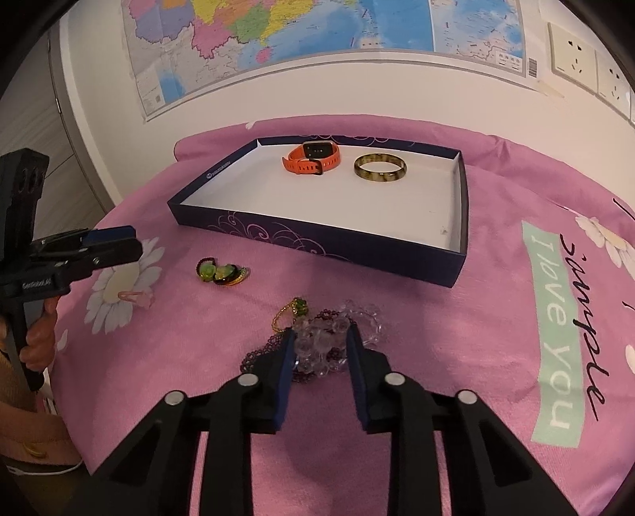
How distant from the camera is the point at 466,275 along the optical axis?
0.496 ft

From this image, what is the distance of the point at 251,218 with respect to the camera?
185 mm

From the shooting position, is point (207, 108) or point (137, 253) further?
point (207, 108)

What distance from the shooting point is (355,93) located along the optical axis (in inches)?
11.62

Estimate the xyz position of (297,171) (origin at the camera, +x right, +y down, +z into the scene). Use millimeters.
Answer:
(-25, -124, 273)

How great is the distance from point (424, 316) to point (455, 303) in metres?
0.025

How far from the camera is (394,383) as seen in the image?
0.235 feet

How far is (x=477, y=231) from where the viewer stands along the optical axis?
0.179 metres

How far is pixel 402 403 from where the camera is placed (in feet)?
0.204

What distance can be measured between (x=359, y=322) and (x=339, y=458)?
7.9 cm

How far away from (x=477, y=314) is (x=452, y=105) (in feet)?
0.985

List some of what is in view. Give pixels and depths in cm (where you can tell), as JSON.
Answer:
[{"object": "orange watch", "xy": [312, 158]}, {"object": "pink hair tie", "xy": [131, 296]}, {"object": "pink cloth", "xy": [496, 278], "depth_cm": 14.5}, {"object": "green stone", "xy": [292, 312], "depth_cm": 15.4}, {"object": "mottled bangle", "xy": [380, 168]}, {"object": "dark blue tray", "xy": [318, 238], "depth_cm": 17.0}]

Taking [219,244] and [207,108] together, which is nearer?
[219,244]

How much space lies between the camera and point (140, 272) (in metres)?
0.211

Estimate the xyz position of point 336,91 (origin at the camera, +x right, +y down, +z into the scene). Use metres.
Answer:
(0.028, -0.291, 0.304)

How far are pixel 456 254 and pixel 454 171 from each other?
0.180 m

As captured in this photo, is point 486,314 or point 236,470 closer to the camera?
point 236,470

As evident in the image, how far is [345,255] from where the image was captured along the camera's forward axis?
17.0 cm
